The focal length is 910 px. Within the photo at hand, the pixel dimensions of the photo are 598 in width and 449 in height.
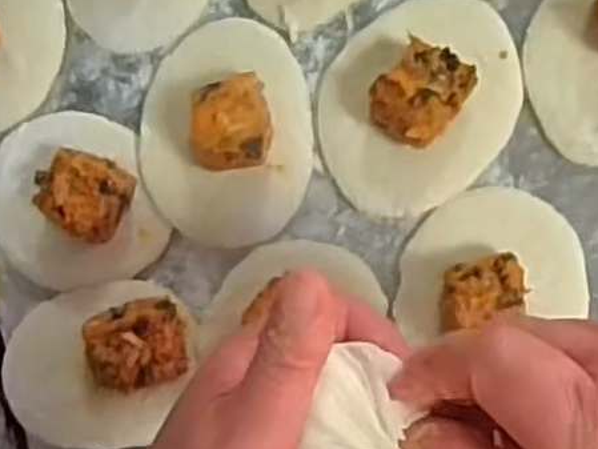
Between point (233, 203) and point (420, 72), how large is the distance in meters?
0.11

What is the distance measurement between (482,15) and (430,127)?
0.223 feet

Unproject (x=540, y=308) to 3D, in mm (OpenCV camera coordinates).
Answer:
(109, 38, 409)

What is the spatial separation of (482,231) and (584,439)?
8.09 inches

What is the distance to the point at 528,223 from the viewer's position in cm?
41.3

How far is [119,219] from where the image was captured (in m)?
0.43

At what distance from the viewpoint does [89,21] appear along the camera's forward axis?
460mm

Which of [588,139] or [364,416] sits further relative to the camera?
[588,139]

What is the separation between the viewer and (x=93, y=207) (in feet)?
1.37

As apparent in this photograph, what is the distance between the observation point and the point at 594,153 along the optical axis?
41.4 cm

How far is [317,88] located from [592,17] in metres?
0.13

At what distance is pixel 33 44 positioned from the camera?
1.521 ft

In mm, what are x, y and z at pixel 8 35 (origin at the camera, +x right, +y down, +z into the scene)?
(-147, -95, 464)

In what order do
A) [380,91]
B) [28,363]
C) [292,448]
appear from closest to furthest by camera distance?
1. [292,448]
2. [380,91]
3. [28,363]

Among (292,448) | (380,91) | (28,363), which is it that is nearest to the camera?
(292,448)

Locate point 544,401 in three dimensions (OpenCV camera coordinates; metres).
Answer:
(0.060, 0.043, 0.220)

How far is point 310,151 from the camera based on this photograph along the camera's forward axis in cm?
43.4

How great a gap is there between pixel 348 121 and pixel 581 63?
0.11m

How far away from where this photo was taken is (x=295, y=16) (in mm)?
442

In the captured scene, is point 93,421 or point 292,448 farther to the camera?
point 93,421

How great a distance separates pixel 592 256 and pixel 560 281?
19mm

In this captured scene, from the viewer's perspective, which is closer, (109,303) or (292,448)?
(292,448)

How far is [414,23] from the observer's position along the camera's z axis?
0.43 m
